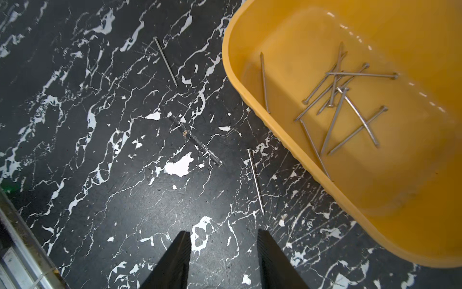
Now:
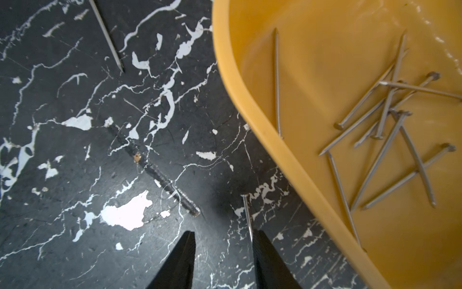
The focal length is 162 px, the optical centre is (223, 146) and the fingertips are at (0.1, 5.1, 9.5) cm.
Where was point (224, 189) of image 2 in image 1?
[236, 148]
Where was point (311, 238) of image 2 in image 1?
[296, 177]
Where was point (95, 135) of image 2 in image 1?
[162, 122]
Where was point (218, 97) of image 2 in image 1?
[230, 94]
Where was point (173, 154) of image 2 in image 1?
[205, 129]
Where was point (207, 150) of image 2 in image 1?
[225, 125]
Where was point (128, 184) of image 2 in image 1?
[180, 149]
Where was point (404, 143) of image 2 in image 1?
[351, 108]
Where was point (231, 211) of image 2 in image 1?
[241, 162]
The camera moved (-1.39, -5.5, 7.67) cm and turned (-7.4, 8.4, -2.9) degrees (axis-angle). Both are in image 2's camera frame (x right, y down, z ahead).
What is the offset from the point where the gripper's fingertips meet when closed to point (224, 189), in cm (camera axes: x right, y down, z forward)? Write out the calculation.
Same point in image 1: (236, 148)
Lens distortion: small
Corrected for the turn = (236, 148) rotated by (7.4, -8.4, 2.9) degrees = (213, 127)
Shift in y = 127 - 189 = -62 px
Pixels from centre = 127 - 146 = -19 px
Depth = (focal length * move down - pixels from centre * move ahead) / shift = (162 * (-5.5) - (-19) * 7.67) / (-62) = (-891 - (-145.73)) / (-62) = -745.27 / (-62) = 12.0 cm
Right of the camera ~ 0.0 cm
Down from the camera ~ 3.0 cm
From the fingertips = (right, down, depth) - fingertips = (0.0, 3.0, 12.0) - (0.1, 5.1, 9.5) = (-0.1, -2.1, 2.5) cm
Would closing now pinch that exact spot? no
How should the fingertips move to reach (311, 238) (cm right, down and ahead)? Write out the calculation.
Same point in image 1: (296, 177)
Lens distortion: small
Corrected for the turn = (296, 177) rotated by (7.4, -8.4, 2.9) degrees = (267, 157)
Shift in y = 157 - 238 = -81 px
Pixels from centre = 157 - 146 = 11 px
Depth = (focal length * move down - pixels from centre * move ahead) / shift = (162 * (-5.5) - 11 * 7.67) / (-81) = (-891 - 84.37) / (-81) = -975.37 / (-81) = 12.0 cm
Right of the camera ~ 6.5 cm
Down from the camera ~ 6.4 cm
From the fingertips = (right, down, depth) - fingertips = (6.5, 6.4, 12.0) - (0.1, 5.1, 9.5) = (6.4, 1.3, 2.5) cm
Would closing now pinch that exact spot? no
